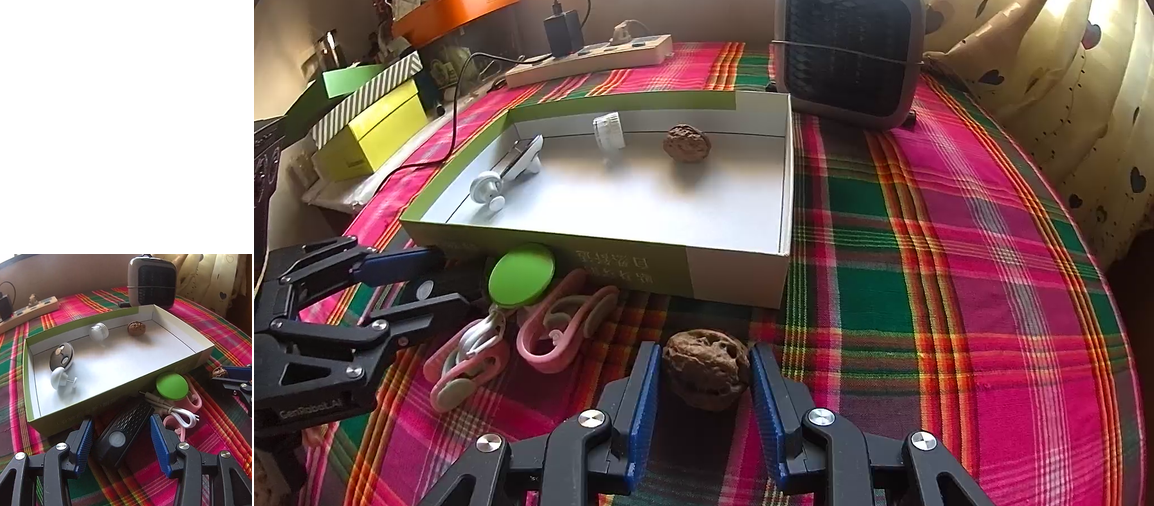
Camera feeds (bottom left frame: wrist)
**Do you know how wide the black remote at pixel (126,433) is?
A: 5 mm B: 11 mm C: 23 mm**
C

